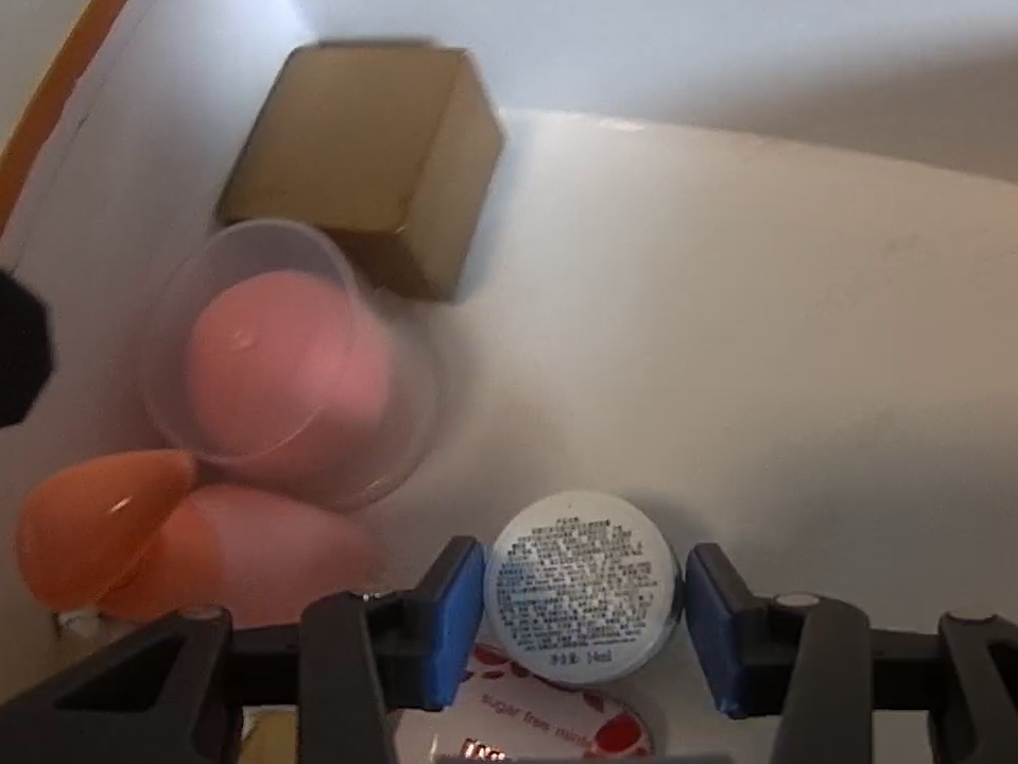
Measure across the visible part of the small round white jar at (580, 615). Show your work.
Physical span ≈ 3.9 cm
Edge pixels: (579, 687), (583, 491)
Apparent span = √((583 - 579)² + (687 - 491)²) = 196 px
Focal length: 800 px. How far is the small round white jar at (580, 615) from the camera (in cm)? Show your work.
Distance from the camera = focal length × physical span / apparent span = 800 × 3.9 / 196 = 15.9 cm
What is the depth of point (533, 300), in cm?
22.3
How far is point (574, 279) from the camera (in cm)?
22.3
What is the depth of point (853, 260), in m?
0.21
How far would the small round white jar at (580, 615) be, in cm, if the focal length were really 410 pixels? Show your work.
Distance from the camera = focal length × physical span / apparent span = 410 × 3.9 / 196 = 8.2 cm
